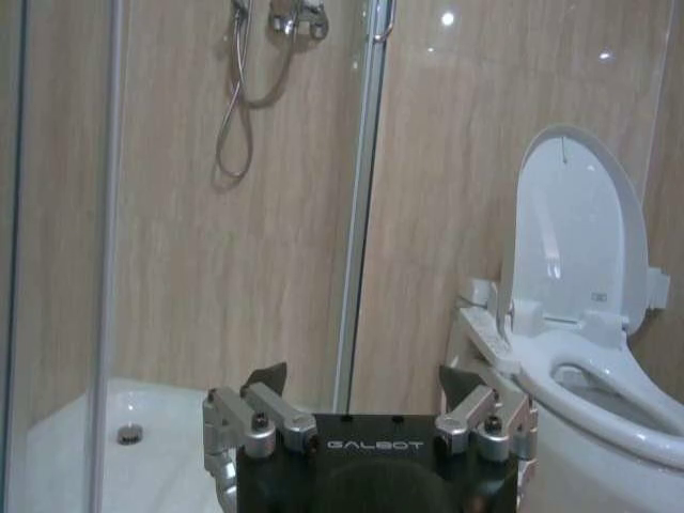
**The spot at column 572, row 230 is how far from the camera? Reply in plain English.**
Its depth is about 1.033 m.

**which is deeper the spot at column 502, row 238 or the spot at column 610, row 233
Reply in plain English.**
The spot at column 502, row 238, by depth.

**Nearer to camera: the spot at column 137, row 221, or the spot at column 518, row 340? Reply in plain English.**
The spot at column 518, row 340.

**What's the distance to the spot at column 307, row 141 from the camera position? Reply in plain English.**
About 1.224 m from the camera.

